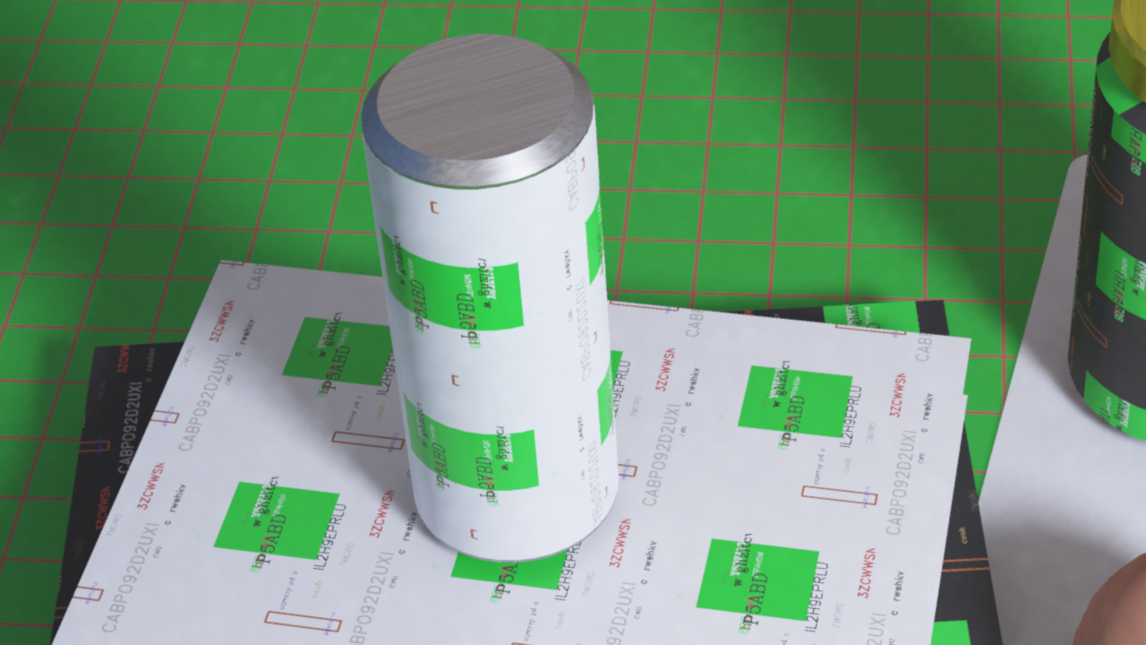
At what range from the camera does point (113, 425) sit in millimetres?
772

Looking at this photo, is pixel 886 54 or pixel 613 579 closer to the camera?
pixel 613 579

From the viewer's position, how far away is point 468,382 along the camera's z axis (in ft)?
2.126

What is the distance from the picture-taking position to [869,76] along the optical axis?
0.899 m

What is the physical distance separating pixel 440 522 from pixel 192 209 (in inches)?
8.52

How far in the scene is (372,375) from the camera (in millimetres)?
748

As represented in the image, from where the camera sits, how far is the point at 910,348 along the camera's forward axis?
0.744m

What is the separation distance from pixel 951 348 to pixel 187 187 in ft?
0.878

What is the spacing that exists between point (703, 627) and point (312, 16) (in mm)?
339

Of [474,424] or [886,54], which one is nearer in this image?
[474,424]

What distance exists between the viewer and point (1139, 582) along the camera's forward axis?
660 mm

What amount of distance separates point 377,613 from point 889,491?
13.5 cm

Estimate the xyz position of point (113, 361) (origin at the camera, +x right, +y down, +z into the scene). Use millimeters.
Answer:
(-133, 11, 791)

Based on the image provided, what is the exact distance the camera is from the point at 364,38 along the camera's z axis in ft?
3.046

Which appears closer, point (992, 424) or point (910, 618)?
point (910, 618)

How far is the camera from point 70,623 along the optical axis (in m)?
0.691

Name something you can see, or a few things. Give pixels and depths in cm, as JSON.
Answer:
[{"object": "can", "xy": [496, 292], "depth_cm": 62.7}]

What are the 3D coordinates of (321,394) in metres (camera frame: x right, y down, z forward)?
(-0.068, 0.020, 0.744)
